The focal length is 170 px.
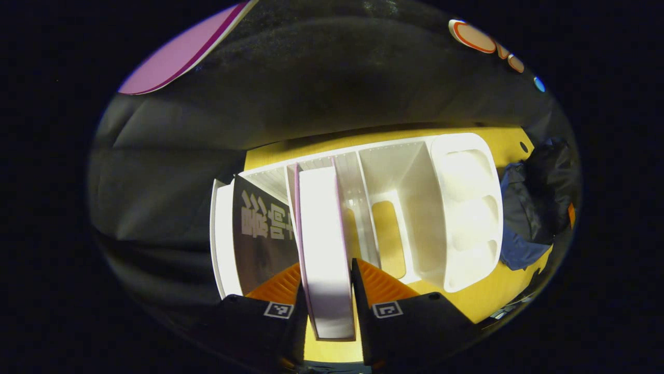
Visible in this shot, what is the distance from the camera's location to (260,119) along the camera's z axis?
0.202m

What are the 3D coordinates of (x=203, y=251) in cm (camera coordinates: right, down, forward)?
(-44.0, 24.3, 40.2)

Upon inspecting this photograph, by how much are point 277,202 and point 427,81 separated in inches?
10.70

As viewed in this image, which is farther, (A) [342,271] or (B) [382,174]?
(B) [382,174]

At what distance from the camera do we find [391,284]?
0.290ft

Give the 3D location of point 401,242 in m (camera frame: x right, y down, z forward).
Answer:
(0.138, 0.119, 0.288)

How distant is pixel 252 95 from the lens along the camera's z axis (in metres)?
0.148

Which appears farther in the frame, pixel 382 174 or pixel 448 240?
pixel 382 174

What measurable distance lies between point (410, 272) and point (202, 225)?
56.2 centimetres

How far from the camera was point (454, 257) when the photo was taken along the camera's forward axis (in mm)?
140

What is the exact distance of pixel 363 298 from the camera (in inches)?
3.01

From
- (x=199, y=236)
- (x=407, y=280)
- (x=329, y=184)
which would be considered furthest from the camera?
(x=199, y=236)

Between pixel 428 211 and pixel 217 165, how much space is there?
0.446 m

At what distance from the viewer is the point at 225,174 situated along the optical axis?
0.376 meters

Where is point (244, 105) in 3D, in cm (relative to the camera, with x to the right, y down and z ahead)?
(-11.0, -12.0, 16.2)

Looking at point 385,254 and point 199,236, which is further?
point 199,236

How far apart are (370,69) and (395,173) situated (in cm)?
17.5

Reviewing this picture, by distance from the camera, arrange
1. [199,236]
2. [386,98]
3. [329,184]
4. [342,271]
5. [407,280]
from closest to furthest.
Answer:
[342,271]
[329,184]
[386,98]
[407,280]
[199,236]

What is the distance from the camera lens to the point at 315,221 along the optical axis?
4.56 inches

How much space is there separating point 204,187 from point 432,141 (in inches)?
18.74

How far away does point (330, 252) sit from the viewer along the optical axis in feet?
0.353

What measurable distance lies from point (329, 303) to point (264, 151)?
404mm

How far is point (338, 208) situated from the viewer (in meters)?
0.116
